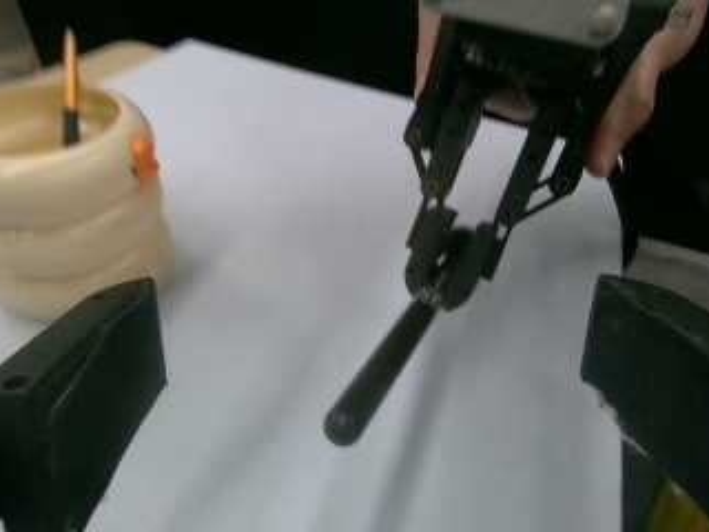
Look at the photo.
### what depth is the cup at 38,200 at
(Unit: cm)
Maybe 19.9 centimeters.

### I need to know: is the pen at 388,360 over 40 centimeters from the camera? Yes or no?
No

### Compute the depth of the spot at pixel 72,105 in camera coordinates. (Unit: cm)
That's 24.3 centimeters.

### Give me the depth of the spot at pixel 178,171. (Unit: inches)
Its depth is about 14.7 inches.

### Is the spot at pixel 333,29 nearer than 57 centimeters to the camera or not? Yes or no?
No

